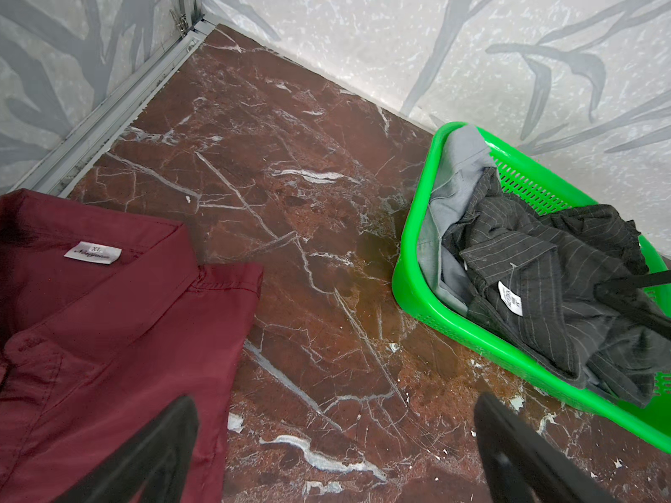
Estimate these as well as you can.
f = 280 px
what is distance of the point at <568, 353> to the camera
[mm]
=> 260
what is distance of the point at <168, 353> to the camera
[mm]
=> 225
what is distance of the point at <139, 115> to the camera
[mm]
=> 337
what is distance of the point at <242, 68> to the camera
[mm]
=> 419
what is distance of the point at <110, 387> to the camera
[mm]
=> 210
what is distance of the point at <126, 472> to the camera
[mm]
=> 65
